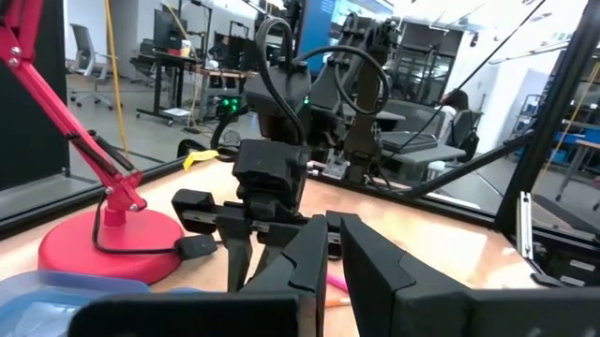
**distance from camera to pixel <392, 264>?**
67mm.

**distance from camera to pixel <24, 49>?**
347mm.

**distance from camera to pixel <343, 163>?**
872mm.

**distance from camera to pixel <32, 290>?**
292mm.

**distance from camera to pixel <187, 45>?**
3911mm.

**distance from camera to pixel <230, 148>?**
822mm.

